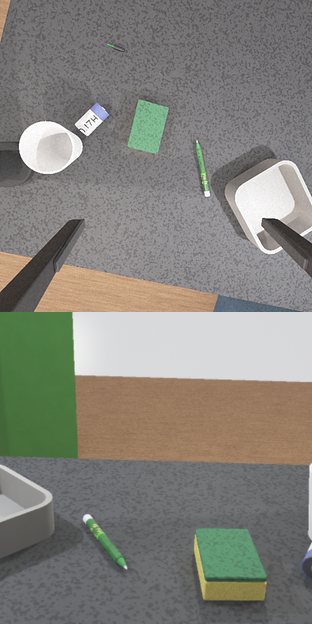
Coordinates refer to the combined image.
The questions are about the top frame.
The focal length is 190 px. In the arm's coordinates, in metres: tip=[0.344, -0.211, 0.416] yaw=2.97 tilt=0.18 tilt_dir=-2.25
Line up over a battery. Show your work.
Battery: pixel (92, 119)
Going straight down, the gripper lands at: (144, 160)
Offset right in the picture: about -0.101 m
Offset up in the picture: about 0.082 m
Picture right, in the arm's axes = (cos(yaw), sin(yaw)) = (cos(2.97), sin(2.97)) = (-0.985, 0.171)
Picture up, in the arm's axes = (-sin(yaw), cos(yaw)) = (-0.171, -0.985)
Move = offset right * picture right + offset up * picture up = -0.101 * (-0.985, 0.171) + 0.082 * (-0.171, -0.985) = (0.085, -0.098) m
New position = tip + move = (0.344, -0.211) + (0.085, -0.098) = (0.429, -0.309) m
Distance to move = sqrt(0.085^2 + (-0.098)^2) = 0.130 m
Lined up before moving (within 0.02 m)? 0.130 >= 0.02, so no
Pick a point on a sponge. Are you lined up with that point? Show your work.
Sponge: pixel (148, 126)
Going straight down, the gripper lands at: (144, 160)
Offset right in the picture: about 0.005 m
Offset up in the picture: about 0.069 m
Picture right, in the arm's axes = (cos(yaw), sin(yaw)) = (cos(2.97), sin(2.97)) = (-0.985, 0.171)
Picture up, in the arm's axes = (-sin(yaw), cos(yaw)) = (-0.171, -0.985)
Move = offset right * picture right + offset up * picture up = 0.005 * (-0.985, 0.171) + 0.069 * (-0.171, -0.985) = (-0.017, -0.067) m
New position = tip + move = (0.344, -0.211) + (-0.017, -0.067) = (0.327, -0.278) m
Distance to move = sqrt((-0.017)^2 + (-0.067)^2) = 0.069 m
Lined up (within 0.02 m)? 0.069 >= 0.02, so no
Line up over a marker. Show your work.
Marker: pixel (202, 170)
Going straight down, the gripper lands at: (144, 160)
Offset right in the picture: about 0.126 m
Offset up in the picture: about -0.023 m
Picture right, in the arm's axes = (cos(yaw), sin(yaw)) = (cos(2.97), sin(2.97)) = (-0.985, 0.171)
Picture up, in the arm's axes = (-sin(yaw), cos(yaw)) = (-0.171, -0.985)
Move = offset right * picture right + offset up * picture up = 0.126 * (-0.985, 0.171) + (-0.023) * (-0.171, -0.985) = (-0.120, 0.044) m
New position = tip + move = (0.344, -0.211) + (-0.120, 0.044) = (0.224, -0.167) m
Distance to move = sqrt((-0.120)^2 + 0.044^2) = 0.128 m
Lined up before moving (within 0.02 m)? 0.128 >= 0.02, so no
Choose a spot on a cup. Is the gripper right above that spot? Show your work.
Cup: pixel (49, 147)
Going straight down, the gripper lands at: (144, 160)
Offset right in the picture: about -0.188 m
Offset up in the picture: about 0.029 m
Picture right, in the arm's axes = (cos(yaw), sin(yaw)) = (cos(2.97), sin(2.97)) = (-0.985, 0.171)
Picture up, in the arm's axes = (-sin(yaw), cos(yaw)) = (-0.171, -0.985)
Move = offset right * picture right + offset up * picture up = -0.188 * (-0.985, 0.171) + 0.029 * (-0.171, -0.985) = (0.180, -0.061) m
New position = tip + move = (0.344, -0.211) + (0.180, -0.061) = (0.524, -0.272) m
Distance to move = sqrt(0.180^2 + (-0.061)^2) = 0.190 m
Lined up (within 0.02 m)? 0.190 >= 0.02, so no
